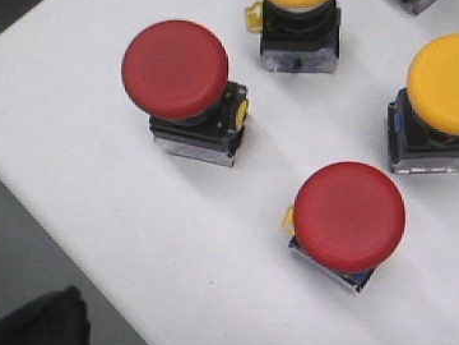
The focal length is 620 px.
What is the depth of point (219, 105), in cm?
25.5
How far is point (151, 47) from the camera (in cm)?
22.5
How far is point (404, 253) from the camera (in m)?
0.280
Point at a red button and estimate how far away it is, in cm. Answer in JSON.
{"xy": [176, 63], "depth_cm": 22.3}
